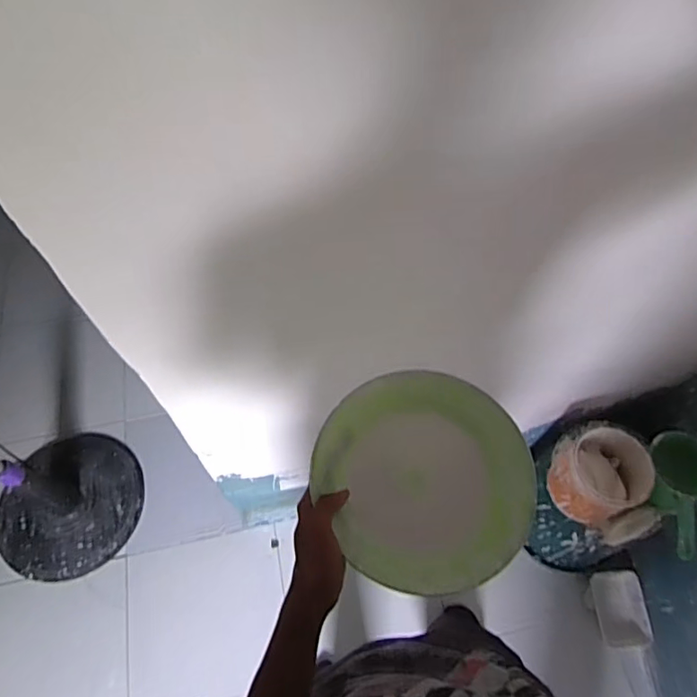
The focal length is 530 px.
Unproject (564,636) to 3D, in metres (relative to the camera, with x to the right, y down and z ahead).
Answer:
(0.567, 0.756, 1.395)

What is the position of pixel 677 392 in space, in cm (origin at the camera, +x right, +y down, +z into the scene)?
(78.8, 10.6, 126.3)

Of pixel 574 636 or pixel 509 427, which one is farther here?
pixel 574 636

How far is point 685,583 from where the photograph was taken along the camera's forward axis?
1237 mm

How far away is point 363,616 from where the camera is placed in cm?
143.5

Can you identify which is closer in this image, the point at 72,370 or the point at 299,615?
the point at 299,615

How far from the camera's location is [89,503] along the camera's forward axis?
1.57 meters

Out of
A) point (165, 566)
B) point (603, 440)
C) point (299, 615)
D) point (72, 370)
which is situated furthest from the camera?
point (72, 370)

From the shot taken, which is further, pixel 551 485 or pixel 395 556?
pixel 551 485

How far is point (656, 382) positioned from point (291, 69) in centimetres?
100.7

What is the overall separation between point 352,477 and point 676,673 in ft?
4.30

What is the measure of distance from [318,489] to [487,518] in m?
0.17

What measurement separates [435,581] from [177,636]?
1.22 metres

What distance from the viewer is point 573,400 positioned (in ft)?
3.82

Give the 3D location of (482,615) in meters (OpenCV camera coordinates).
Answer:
(0.363, 0.726, 1.447)

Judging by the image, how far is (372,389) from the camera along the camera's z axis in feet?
1.85

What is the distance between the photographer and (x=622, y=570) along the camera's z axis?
56.89 inches

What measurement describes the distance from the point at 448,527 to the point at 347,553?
0.340ft

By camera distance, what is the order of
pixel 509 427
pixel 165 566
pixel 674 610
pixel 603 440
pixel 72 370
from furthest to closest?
pixel 72 370 > pixel 165 566 > pixel 674 610 > pixel 603 440 > pixel 509 427

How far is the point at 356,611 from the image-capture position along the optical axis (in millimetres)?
1437

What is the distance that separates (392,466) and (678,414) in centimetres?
104.2

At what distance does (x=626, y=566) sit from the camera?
1440 millimetres

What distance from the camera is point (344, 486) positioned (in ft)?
1.75
